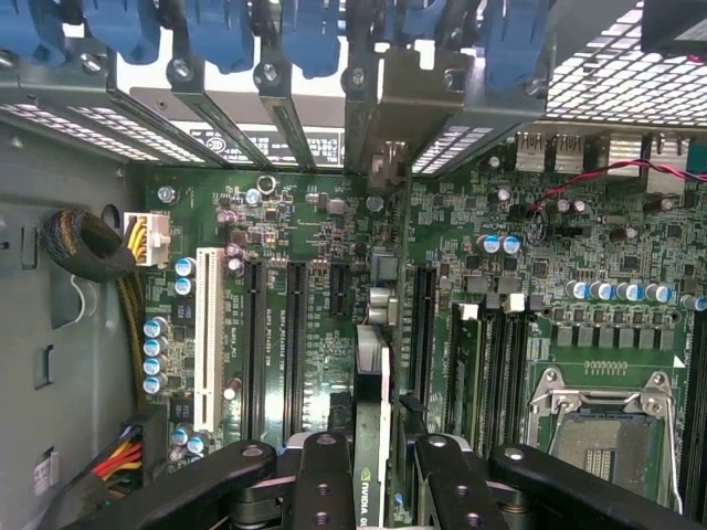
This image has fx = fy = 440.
From the spot at pixel <601, 440>, how far is the green motherboard at <529, 287>? Roughly is fine.
approximately 9 cm
From this vantage point, how far off is the green motherboard at <529, 287>? Roughly is fine.
approximately 22 cm
need distance the spot at pixel <474, 441> to the gpu at <371, 380>
Roughly is fine.
approximately 11 cm
Say the depth of the gpu at <371, 380>. Roughly is fine.
approximately 14 cm
